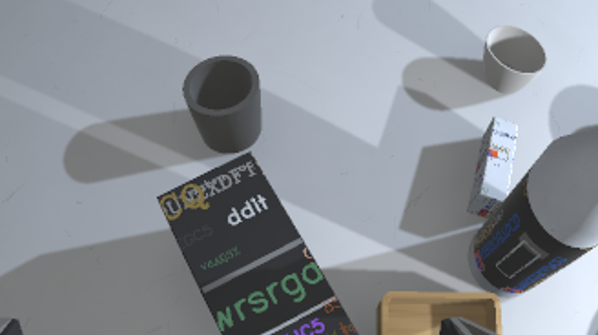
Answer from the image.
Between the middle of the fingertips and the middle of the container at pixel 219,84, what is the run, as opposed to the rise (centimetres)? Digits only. 21.4
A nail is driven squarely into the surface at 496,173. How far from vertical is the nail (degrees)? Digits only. 0
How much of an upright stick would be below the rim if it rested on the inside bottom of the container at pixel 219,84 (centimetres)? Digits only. 5.6
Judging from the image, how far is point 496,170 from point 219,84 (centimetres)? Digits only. 22.3
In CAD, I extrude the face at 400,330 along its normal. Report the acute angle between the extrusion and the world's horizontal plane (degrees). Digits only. 90
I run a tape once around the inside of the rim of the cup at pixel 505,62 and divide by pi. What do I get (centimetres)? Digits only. 5.5
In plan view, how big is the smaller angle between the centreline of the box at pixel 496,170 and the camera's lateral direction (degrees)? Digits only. 70
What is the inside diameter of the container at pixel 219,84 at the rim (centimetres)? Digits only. 4.7
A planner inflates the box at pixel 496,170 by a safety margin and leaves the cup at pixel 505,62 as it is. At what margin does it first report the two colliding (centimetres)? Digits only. 4.7
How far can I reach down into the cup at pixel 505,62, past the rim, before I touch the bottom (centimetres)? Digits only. 3.9
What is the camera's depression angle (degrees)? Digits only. 61
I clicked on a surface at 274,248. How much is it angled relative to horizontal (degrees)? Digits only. 0
